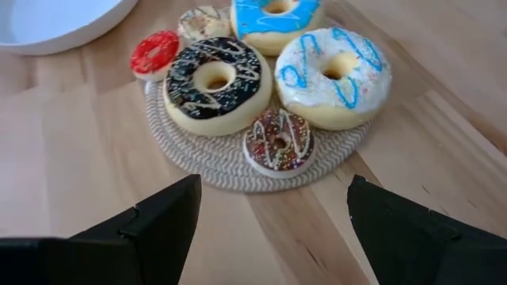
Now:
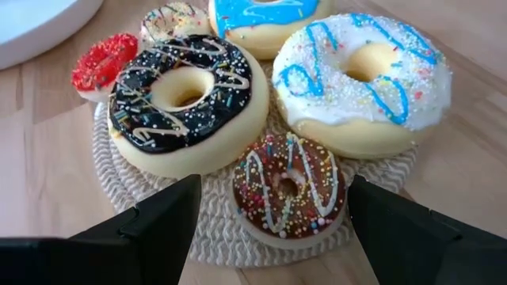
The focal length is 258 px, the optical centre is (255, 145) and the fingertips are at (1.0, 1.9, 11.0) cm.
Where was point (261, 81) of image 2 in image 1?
[267, 74]
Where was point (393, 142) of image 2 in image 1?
[346, 119]
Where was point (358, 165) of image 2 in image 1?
[327, 134]
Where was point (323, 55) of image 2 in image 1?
[309, 59]
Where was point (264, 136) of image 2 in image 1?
[266, 111]
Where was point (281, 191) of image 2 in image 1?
[275, 145]
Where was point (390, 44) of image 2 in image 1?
[355, 54]
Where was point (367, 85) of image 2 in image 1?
[334, 82]
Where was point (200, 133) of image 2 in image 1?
[227, 107]
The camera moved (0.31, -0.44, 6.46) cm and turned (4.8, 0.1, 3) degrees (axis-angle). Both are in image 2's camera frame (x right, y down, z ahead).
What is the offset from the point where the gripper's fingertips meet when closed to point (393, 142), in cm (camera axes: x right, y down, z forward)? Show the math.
Same point in image 1: (346, 119)
Lens distortion: small
Corrected for the turn = (346, 119) rotated by (-4.8, -0.1, -3) degrees = (344, 136)
Parallax in x = 344 - 393 = -49 px
Pixels from centre = 344 - 255 = 89 px
Depth = (focal length · move right - pixels from centre · move ahead) / parallax = (258 · 0.31 - 89 · 6.46) / (-49) = (79.98 - 574.94) / (-49) = -494.96 / (-49) = 10.1 cm
Right of the camera = (x - centre x) · depth / focal length = (393 - 255) · 10.1 / 258 = 5.4 cm
Down from the camera = (y - centre y) · depth / focal length = (142 - 145) · 10.1 / 258 = -0.1 cm
From the fingertips = (right, down, depth) - fingertips = (5.4, -0.1, 10.1) - (1.0, 1.9, 11.0) = (4.4, -2.0, -0.9) cm
Is that point where the fingertips would close? no
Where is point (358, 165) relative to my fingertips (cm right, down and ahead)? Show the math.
Same point in image 1: (327, 134)
Lens distortion: small
Corrected for the turn = (327, 134) rotated by (-4.8, -0.1, -3) degrees = (326, 152)
Parallax in x = 326 - 358 = -32 px
Pixels from centre = 326 - 255 = 71 px
Depth = (focal length · move right - pixels from centre · move ahead) / parallax = (258 · 0.31 - 71 · 6.46) / (-32) = (79.98 - 458.66) / (-32) = -378.68 / (-32) = 11.8 cm
Right of the camera = (x - centre x) · depth / focal length = (358 - 255) · 11.8 / 258 = 4.7 cm
Down from the camera = (y - centre y) · depth / focal length = (165 - 145) · 11.8 / 258 = 0.9 cm
From the fingertips = (right, down, depth) - fingertips = (4.7, 0.9, 11.8) - (1.0, 1.9, 11.0) = (3.7, -1.0, 0.8) cm
Is that point where the fingertips would close? maybe
